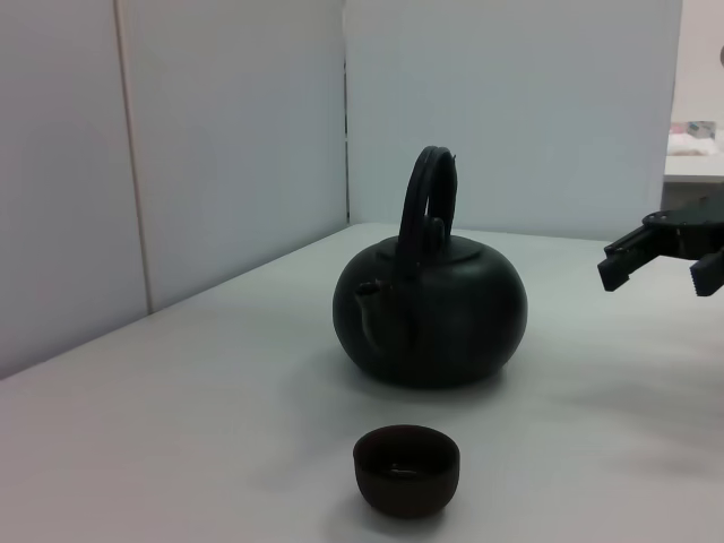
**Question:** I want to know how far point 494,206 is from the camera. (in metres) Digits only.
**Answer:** 0.895

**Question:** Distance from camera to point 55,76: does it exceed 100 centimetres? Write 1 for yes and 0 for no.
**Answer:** 0

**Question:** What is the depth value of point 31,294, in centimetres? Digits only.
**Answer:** 51.0

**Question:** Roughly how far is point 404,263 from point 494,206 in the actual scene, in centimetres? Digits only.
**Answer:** 50.4

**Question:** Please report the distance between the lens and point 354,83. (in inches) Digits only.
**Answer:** 36.2

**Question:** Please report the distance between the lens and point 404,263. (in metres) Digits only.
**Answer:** 0.422

